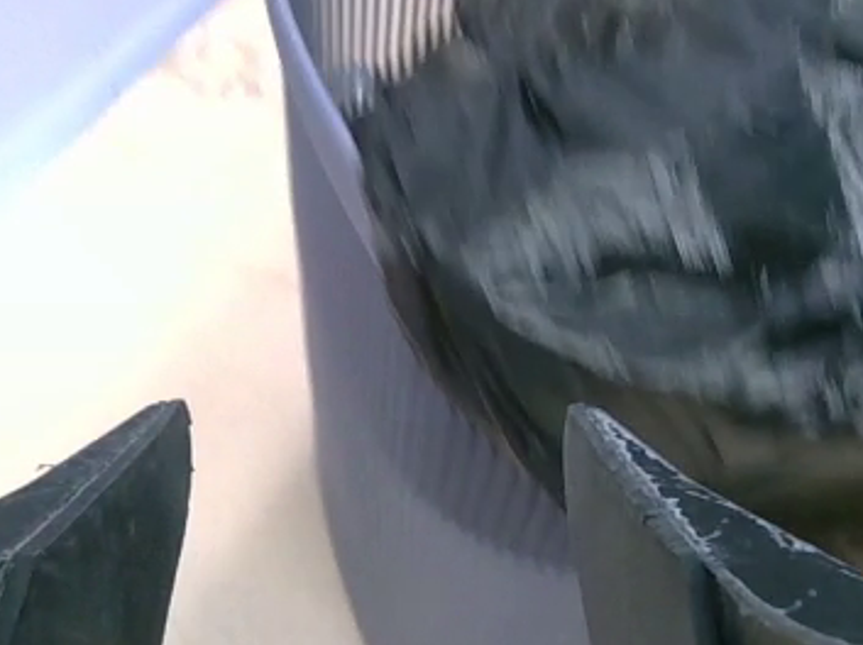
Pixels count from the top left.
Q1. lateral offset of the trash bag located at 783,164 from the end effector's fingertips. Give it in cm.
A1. Right 9.1 cm

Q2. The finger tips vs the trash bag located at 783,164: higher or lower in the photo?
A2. Lower

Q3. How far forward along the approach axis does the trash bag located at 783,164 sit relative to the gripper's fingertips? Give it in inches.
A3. 3.2 in

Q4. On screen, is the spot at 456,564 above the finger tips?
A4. No

